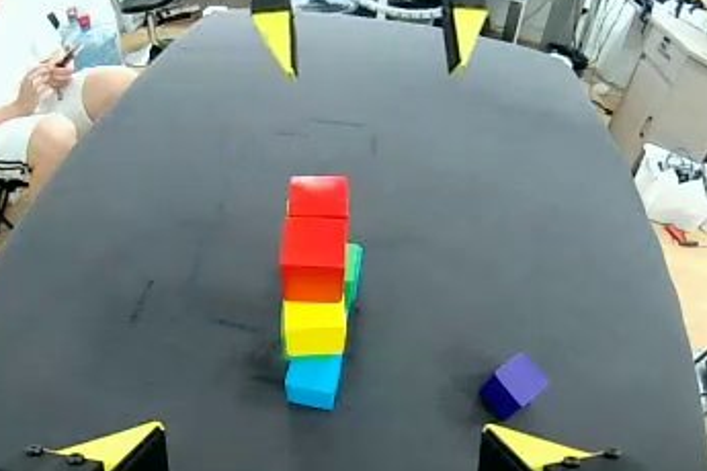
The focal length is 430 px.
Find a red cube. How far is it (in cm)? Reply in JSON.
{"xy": [312, 254], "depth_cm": 20.2}
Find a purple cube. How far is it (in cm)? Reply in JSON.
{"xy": [513, 388], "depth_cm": 25.4}
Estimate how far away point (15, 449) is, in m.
0.237
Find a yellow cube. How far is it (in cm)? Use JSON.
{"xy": [312, 324], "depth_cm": 21.4}
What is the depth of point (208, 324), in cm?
31.0
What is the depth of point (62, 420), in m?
0.256
